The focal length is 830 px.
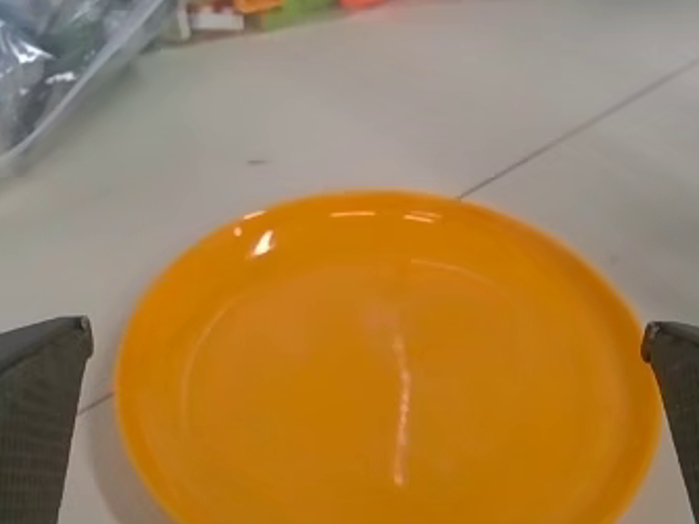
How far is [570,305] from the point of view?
1.130 ft

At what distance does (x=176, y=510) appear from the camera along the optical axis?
0.853ft

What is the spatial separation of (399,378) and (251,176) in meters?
0.163

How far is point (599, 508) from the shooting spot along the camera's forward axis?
269 mm

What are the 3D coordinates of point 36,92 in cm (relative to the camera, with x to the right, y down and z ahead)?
(-16.0, -8.7, 41.5)

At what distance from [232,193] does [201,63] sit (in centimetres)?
14.3

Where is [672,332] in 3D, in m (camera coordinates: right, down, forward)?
(0.039, 0.009, 0.101)

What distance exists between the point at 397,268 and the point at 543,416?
9.7 cm

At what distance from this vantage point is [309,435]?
0.298 meters

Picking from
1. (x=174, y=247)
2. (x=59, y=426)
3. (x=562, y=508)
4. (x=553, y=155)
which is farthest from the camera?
(x=553, y=155)

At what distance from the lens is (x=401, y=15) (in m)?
0.581

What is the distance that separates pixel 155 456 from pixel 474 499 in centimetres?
10.9

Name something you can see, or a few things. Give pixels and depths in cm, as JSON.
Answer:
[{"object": "plate", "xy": [387, 393], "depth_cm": 31.5}]

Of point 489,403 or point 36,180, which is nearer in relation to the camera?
point 489,403

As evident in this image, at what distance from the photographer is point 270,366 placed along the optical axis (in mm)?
323

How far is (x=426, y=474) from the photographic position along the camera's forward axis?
28.6 centimetres

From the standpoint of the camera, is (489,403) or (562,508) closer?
(562,508)

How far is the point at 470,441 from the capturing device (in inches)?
11.71
